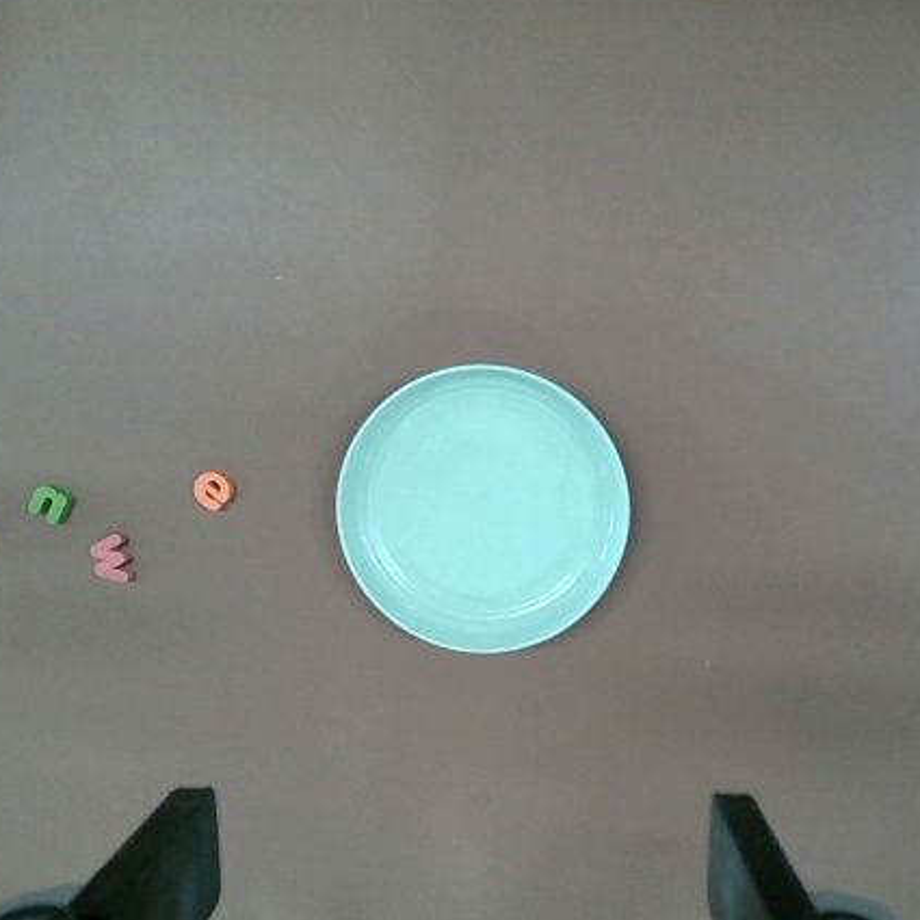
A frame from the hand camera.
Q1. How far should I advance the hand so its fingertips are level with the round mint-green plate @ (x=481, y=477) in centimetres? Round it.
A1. 43 centimeters

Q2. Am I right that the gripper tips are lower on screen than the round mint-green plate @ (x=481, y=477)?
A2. yes

